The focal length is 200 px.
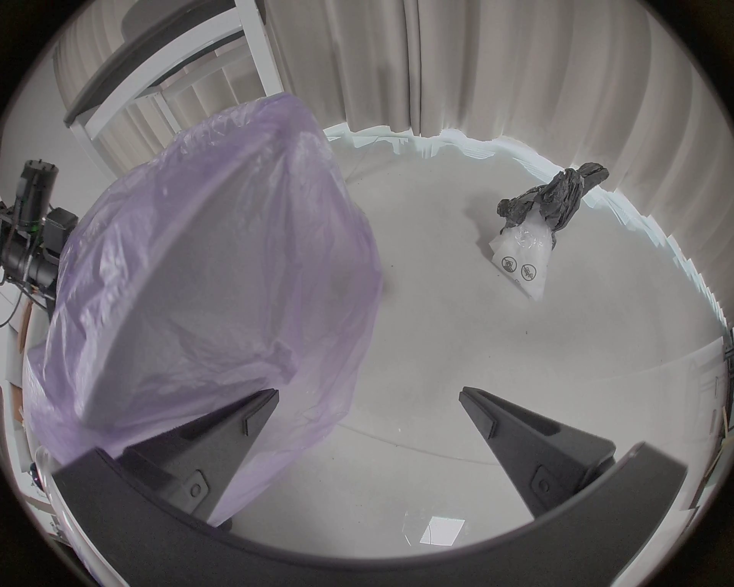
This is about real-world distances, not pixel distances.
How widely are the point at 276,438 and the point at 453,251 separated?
14.98 inches

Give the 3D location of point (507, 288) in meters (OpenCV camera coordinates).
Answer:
(0.216, -0.011, 0.265)

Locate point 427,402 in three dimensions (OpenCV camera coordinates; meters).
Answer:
(0.075, 0.131, 0.219)

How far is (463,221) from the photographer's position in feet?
1.088

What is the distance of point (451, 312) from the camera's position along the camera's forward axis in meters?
0.265

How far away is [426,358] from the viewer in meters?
0.244

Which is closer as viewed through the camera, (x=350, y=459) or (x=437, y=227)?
(x=350, y=459)

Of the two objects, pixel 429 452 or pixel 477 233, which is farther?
pixel 477 233

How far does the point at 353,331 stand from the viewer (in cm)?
26.7

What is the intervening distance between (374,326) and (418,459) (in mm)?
179

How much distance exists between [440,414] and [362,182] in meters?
0.467

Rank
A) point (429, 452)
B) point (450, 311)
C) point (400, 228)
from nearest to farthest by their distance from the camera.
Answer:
point (429, 452), point (450, 311), point (400, 228)

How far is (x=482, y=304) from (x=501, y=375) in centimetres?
10.1

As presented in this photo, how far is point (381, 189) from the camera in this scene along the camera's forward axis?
15.71 inches

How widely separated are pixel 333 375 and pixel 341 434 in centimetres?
7.7

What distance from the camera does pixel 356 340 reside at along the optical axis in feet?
0.865

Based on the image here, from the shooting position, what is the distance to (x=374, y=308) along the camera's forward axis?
28.5cm

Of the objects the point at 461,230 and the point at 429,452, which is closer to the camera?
the point at 429,452

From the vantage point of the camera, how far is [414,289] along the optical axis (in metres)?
0.288

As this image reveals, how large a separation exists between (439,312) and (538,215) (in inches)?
7.66

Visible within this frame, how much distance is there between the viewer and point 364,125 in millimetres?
505

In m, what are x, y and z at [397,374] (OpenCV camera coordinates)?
(0.039, 0.100, 0.240)

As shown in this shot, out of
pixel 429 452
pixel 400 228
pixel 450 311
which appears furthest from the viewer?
pixel 400 228
